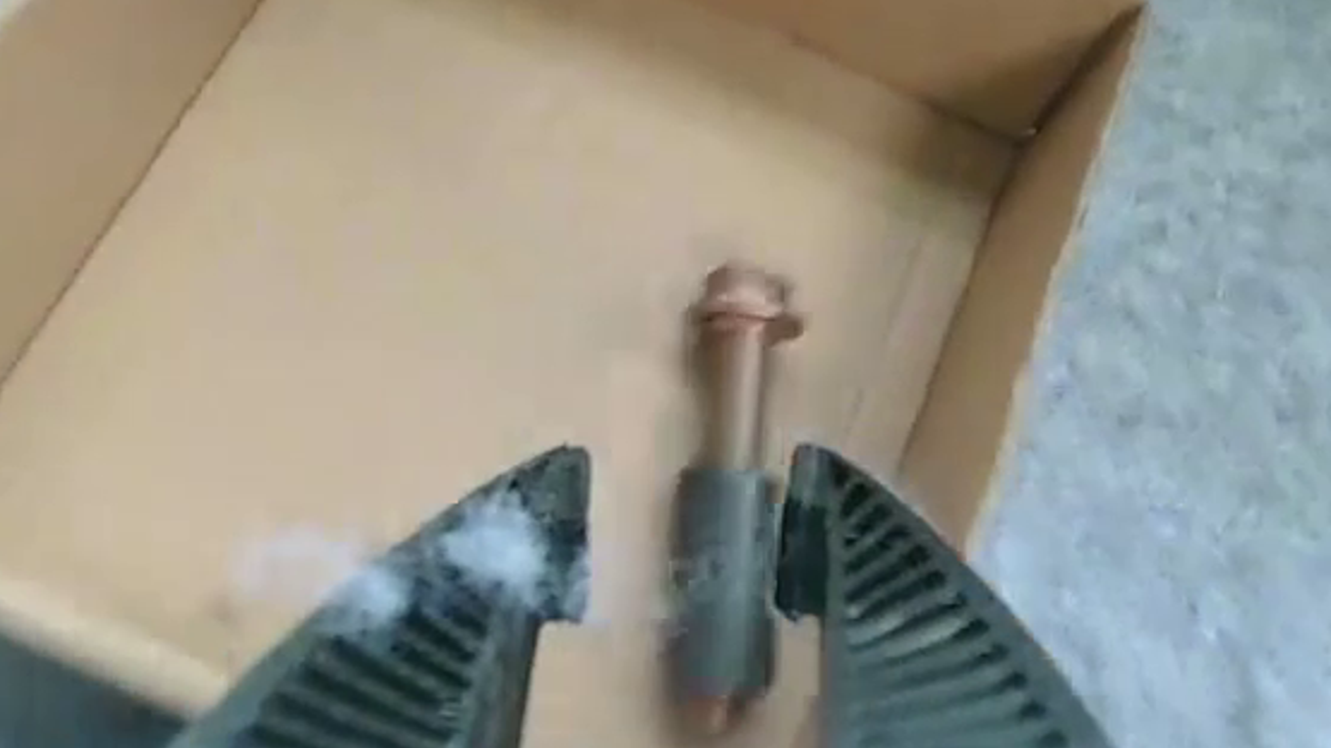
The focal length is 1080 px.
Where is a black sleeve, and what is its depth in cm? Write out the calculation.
Location: (723, 538)
Edge pixels: (721, 468), (721, 730)
Apparent span = 730 - 468 = 262 px
Actual span: about 4.2 cm
Distance = focal length * actual span / apparent span = 1080 * 4.2 / 262 = 17.3 cm
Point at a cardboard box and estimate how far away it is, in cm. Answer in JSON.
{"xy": [173, 130], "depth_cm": 20.3}
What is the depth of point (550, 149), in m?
0.207
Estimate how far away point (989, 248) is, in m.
0.200
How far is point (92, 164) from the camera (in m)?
0.185
